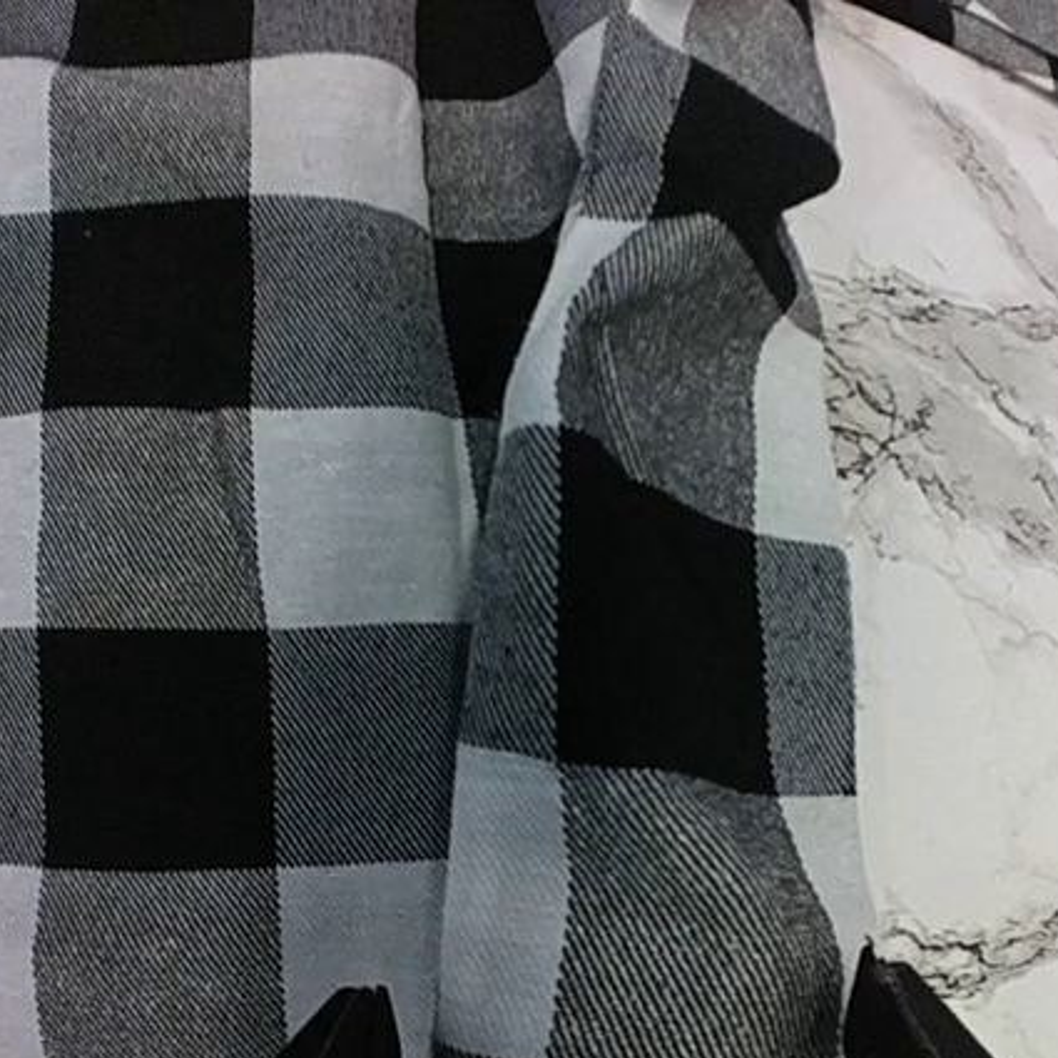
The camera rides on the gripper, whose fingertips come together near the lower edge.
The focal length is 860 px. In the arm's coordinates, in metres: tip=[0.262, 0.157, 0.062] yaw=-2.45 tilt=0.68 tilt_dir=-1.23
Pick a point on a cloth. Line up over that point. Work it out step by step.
Cloth: at (337, 583)
Where the gripper would land: (605, 1025)
Offset right in the image ≈ -0.033 m
Offset up in the image ≈ 0.061 m
Image right, in the arm's axes = (cos(yaw), sin(yaw)) = (cos(-2.45), sin(-2.45)) = (-0.770, -0.638)
Image up, in the arm's axes = (-sin(yaw), cos(yaw)) = (0.638, -0.770)
Move = offset right × image right + offset up × image up = -0.033 × (-0.770, -0.638) + 0.061 × (0.638, -0.770) = (0.064, -0.026) m
Target = tip + move = (0.262, 0.157) + (0.064, -0.026) = (0.326, 0.131) m
Distance to move = √(0.064² + (-0.026)²) = 0.069 m
Lined up to begin with (within 0.02 m)? 0.069 ≥ 0.02, so no
